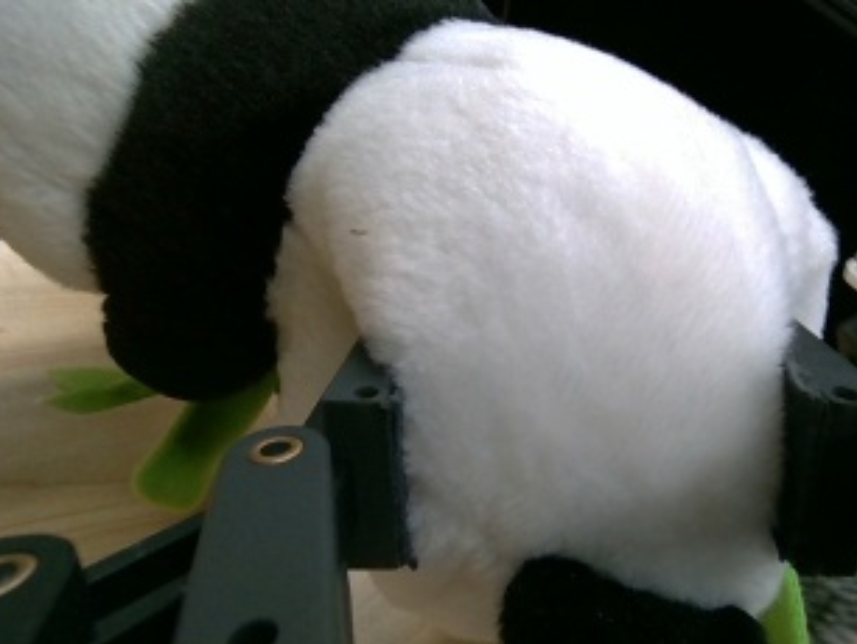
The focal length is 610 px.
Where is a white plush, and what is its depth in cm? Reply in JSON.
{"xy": [575, 245], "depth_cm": 7.8}
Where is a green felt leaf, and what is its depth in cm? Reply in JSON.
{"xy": [175, 474], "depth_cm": 17.2}
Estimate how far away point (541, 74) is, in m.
0.085
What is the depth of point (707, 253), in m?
0.080
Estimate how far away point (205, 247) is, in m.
0.101
